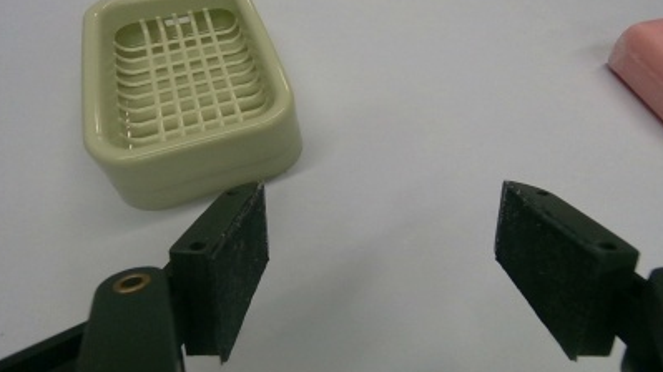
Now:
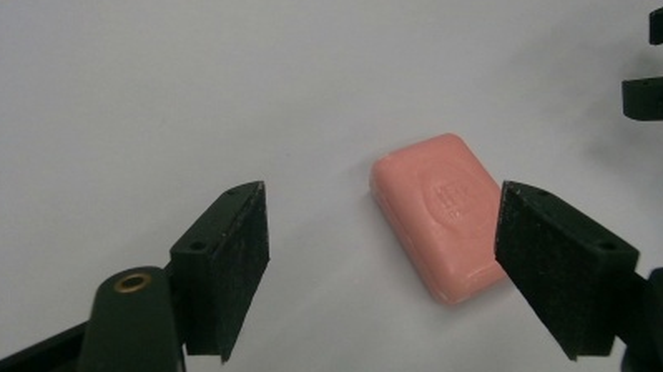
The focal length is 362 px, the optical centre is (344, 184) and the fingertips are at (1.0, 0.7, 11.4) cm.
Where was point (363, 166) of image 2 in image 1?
[596, 47]
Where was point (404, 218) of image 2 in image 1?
out of view
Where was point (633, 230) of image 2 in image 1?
out of view
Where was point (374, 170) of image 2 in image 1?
[627, 34]
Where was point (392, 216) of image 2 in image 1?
[644, 71]
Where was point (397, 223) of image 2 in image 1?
[651, 74]
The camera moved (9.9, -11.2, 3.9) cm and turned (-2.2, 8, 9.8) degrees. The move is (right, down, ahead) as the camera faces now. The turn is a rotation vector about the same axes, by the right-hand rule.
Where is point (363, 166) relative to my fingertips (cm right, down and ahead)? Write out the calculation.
Match in image 1: (596, 47)
Lens distortion: small
Without the rotation = (596, 47) rotated by (2.2, -8, -9.8) degrees = (505, 8)
Disparity in y = 8 - 166 = -158 px
Pixels from centre = 8 - 184 = -176 px
Depth = (focal length * move down - pixels from centre * move ahead) / disparity = (362 * (-11.2) - (-176) * 3.9) / (-158) = (-4054.4 - (-686.4)) / (-158) = -3368 / (-158) = 21.3 cm
Right of the camera = (x - centre x) * depth / focal length = (363 - 344) * 21.3 / 362 = 1.1 cm
Down from the camera = (y - centre y) * depth / focal length = (166 - 184) * 21.3 / 362 = -1.1 cm
Offset = (right, down, depth) - fingertips = (1.1, -1.1, 21.3) - (1.0, 0.7, 11.4) = (0.1, -1.8, 9.9) cm
Between the fingers? no
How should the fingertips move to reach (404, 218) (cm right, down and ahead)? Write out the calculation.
Match in image 1: out of view, so can't triangulate
Estimated depth ~ 16.8 cm
Right of the camera = (x - centre x) * depth / focal length = (404 - 344) * 16.8 / 362 = 2.8 cm
Down from the camera = (y - centre y) * depth / focal length = (218 - 184) * 16.8 / 362 = 1.6 cm
Offset = (right, down, depth) - fingertips = (2.8, 1.6, 16.8) - (1.0, 0.7, 11.4) = (1.8, 0.9, 5.4) cm
Between the fingers? no
